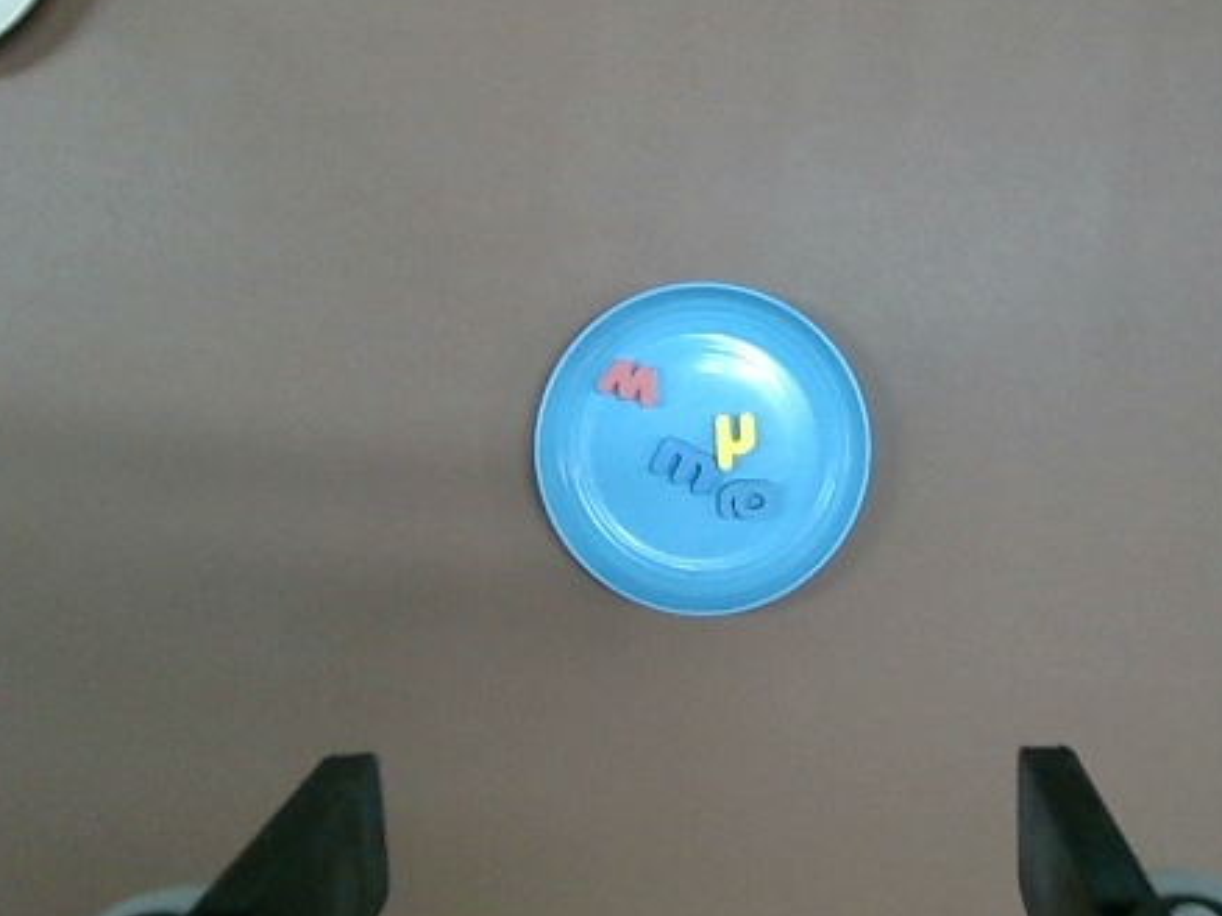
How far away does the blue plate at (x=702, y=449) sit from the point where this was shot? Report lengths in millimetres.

I'd say 655 mm.

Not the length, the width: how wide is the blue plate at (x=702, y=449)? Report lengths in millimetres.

198 mm, roughly.

